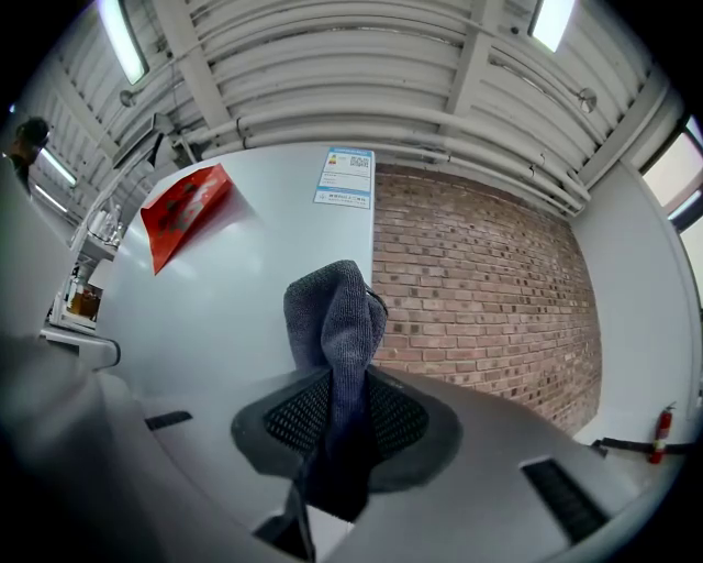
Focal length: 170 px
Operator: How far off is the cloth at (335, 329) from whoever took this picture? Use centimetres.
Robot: 10.1 centimetres
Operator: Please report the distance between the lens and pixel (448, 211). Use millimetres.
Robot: 953 millimetres
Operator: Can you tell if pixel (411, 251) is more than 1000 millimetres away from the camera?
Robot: no
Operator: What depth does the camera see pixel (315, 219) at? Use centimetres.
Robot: 16.6 centimetres
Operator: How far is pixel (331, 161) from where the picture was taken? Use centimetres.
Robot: 20.3 centimetres
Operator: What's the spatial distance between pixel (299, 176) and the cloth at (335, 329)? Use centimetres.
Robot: 19.8 centimetres
